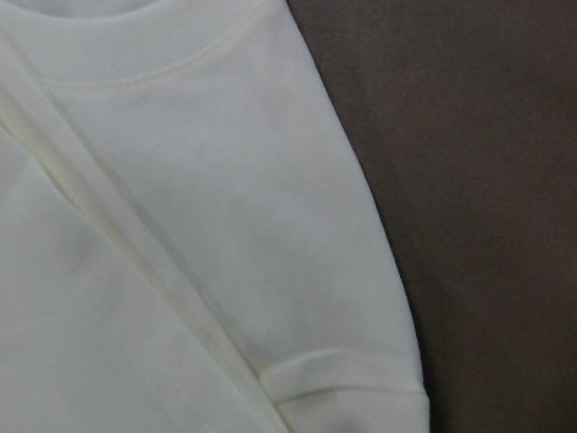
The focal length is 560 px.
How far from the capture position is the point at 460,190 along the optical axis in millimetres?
149

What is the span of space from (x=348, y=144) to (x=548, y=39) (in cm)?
6.0

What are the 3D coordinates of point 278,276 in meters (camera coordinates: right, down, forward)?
(-0.003, 0.017, 0.161)

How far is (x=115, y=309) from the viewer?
175mm

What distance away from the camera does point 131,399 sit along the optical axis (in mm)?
172

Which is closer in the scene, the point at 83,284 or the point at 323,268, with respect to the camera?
the point at 323,268

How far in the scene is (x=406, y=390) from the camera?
5.90 inches

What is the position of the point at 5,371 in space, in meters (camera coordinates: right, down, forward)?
(-0.089, 0.049, 0.184)

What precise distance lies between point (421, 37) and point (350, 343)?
0.087 meters

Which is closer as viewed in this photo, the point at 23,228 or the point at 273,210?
the point at 273,210

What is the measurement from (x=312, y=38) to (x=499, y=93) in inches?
2.17

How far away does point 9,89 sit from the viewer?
0.621ft

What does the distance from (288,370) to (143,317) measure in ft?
0.155

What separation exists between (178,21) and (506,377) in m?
0.139

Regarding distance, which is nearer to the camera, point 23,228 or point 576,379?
point 576,379

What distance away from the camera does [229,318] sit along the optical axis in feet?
0.540

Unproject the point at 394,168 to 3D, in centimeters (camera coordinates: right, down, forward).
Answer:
(2.9, -1.3, 15.5)

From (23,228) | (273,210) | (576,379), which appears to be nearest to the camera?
(576,379)

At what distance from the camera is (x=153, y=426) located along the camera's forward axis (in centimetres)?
17.0

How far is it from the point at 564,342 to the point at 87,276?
5.43 inches

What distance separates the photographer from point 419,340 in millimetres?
150

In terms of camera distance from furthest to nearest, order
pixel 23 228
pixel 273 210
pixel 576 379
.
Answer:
pixel 23 228, pixel 273 210, pixel 576 379

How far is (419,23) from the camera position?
0.155 meters
